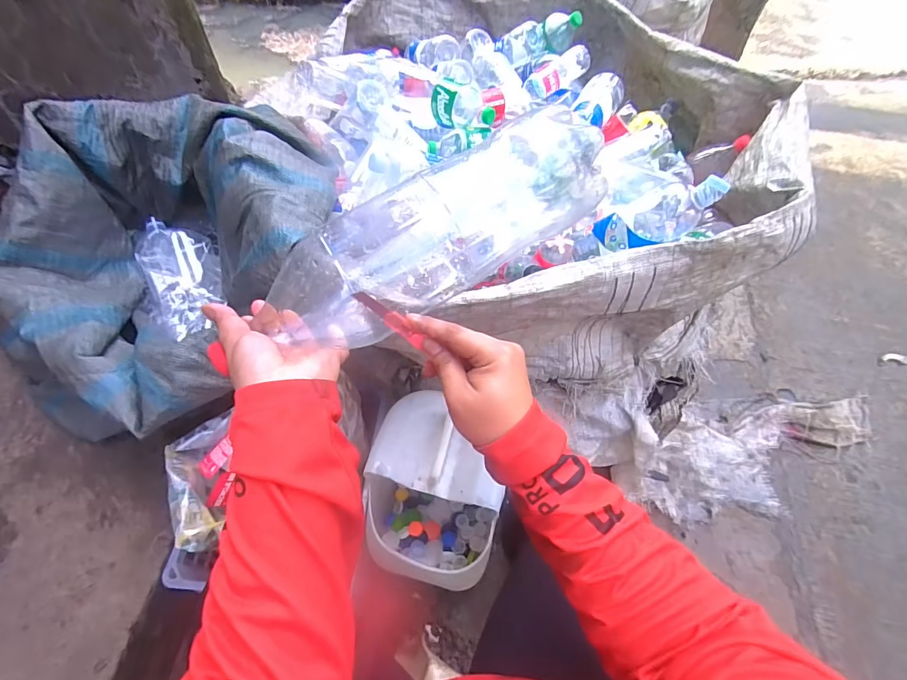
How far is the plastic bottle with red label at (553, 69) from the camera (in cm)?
95.0
